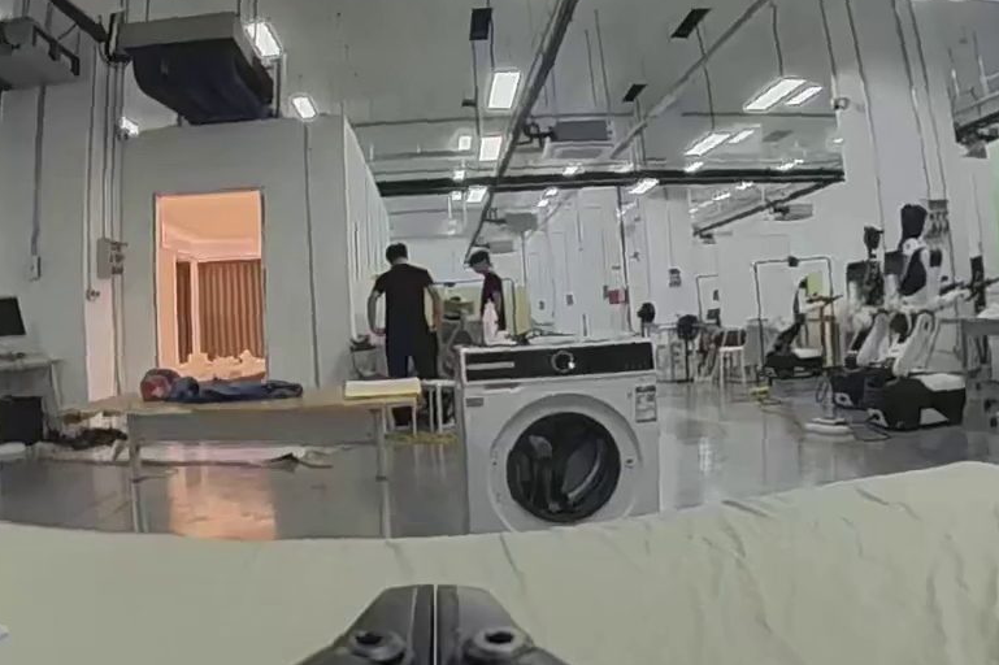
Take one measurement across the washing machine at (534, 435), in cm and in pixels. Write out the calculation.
Physical size ≈ 60.9 cm
Edges: (461, 439), (659, 429)
Size in pixels = sqrt((659 - 461)^2 + (439 - 429)^2) = 198 px
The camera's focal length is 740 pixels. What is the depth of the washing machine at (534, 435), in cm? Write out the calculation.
Depth = focal length * physical size / size in pixels = 740 * 60.9 / 198 = 227.6 cm
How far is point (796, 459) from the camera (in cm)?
412.6
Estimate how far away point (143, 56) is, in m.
5.787
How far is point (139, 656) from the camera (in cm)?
67.9
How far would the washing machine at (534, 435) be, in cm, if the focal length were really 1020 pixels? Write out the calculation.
Depth = focal length * physical size / size in pixels = 1020 * 60.9 / 198 = 313.7 cm
